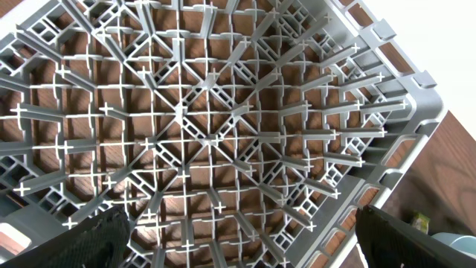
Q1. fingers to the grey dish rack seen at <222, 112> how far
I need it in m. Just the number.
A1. 0.27

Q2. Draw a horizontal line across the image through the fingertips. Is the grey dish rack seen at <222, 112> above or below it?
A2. above

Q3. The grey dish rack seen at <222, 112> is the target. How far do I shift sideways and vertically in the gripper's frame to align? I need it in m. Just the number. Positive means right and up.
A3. -0.03, -0.06

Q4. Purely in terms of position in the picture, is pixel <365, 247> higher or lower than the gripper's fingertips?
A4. lower

